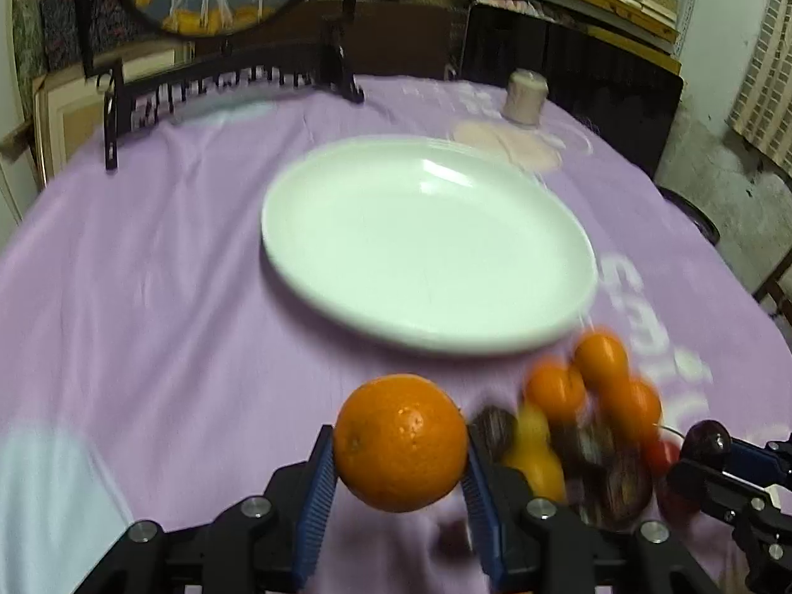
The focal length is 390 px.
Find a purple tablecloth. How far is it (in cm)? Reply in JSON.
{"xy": [144, 327], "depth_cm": 21.8}
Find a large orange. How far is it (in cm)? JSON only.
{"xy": [400, 443], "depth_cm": 9.8}
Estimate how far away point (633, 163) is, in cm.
129.7
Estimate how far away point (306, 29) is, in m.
0.884
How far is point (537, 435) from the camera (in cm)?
18.6
